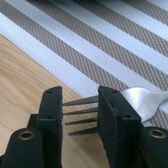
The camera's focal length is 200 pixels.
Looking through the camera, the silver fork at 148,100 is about 13 centimetres away.
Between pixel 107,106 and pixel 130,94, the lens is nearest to pixel 107,106.
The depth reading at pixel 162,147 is 6 centimetres.
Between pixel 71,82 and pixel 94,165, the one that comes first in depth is pixel 94,165.
